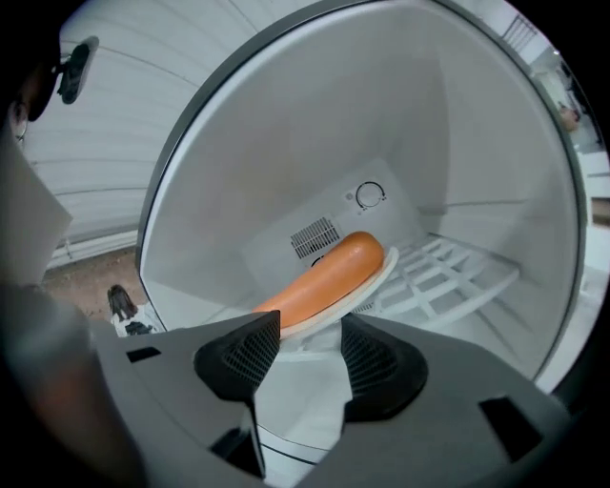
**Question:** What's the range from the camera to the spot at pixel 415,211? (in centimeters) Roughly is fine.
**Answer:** 19

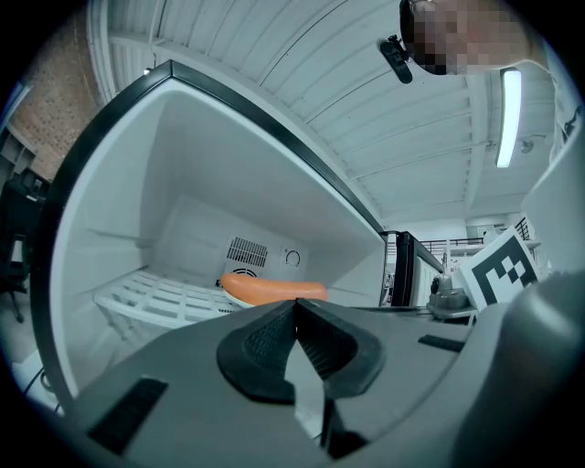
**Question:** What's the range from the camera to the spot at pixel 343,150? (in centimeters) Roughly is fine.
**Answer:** 181

